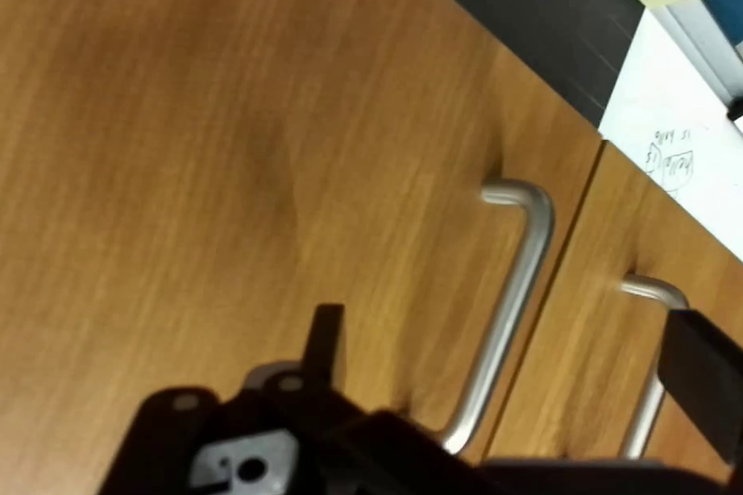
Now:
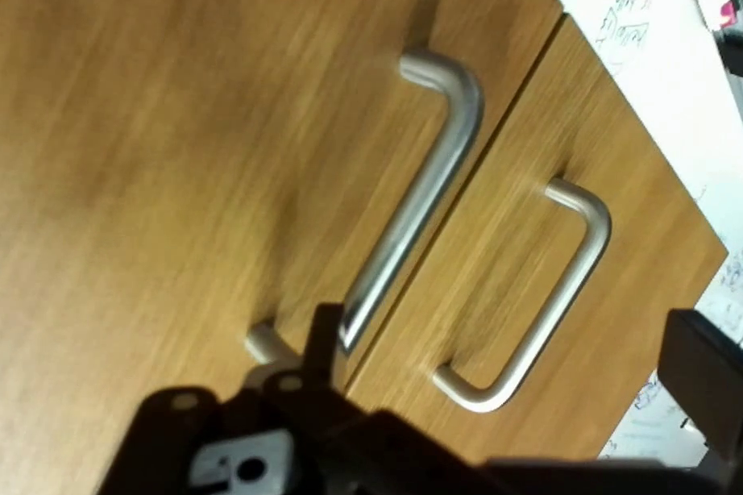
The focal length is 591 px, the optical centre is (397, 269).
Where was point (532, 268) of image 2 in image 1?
[625, 359]
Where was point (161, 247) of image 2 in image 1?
hidden
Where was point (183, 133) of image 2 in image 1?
[334, 257]
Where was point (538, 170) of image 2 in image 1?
[611, 268]
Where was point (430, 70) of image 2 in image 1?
[506, 192]
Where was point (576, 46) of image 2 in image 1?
[620, 163]
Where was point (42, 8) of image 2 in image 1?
[249, 182]
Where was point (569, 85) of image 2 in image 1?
[621, 194]
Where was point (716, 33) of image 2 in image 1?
out of view
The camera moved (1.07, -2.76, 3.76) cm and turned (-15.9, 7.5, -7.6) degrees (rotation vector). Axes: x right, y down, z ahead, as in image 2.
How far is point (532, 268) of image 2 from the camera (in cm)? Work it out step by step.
Match in image 1: (625, 359)
Lens distortion: small
With the camera's turn undone = (625, 359) rotated by (15.9, -7.5, 7.6) degrees = (536, 217)
Disparity in y = 217 - 268 = -51 px
Pixels from centre = 217 - 269 = -52 px
Depth = (focal length · move down - pixels from centre · move ahead) / disparity = (591 · (-2.76) - (-52) · 3.76) / (-51) = (-1631.16 - (-195.52)) / (-51) = -1435.64 / (-51) = 28.1 cm
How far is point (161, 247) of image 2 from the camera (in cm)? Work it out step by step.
Match in image 1: hidden, so can't triangulate
Depth ≈ 15.2 cm
